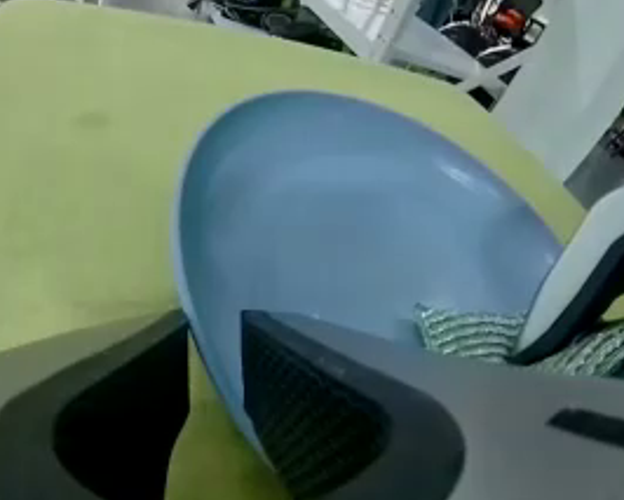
What's the as-the-crow-flies distance from the scrubber near (489,339) to point (76,139)?
[A] 232 millimetres
[B] 144 millimetres
[A]

In this image, which is closer: point (242,48) or the scrubber near (489,339)?
[A] point (242,48)
[B] the scrubber near (489,339)
[B]

What's the spatial distance between point (402,193) and point (179,116)?
[A] 148 millimetres
[B] 245 millimetres
[C] 90 millimetres
[A]

Camera-to-point (526,106) range?
[A] 880 millimetres
[B] 2074 millimetres
[C] 574 millimetres
[D] 1351 millimetres
[A]

depth of point (402,193)
[A] 23 millimetres
[B] 214 millimetres
[C] 49 millimetres
[D] 102 millimetres
[B]

Is point (76,139) more than 210 millimetres from where the picture was taken?
[A] Yes
[B] No
[B]

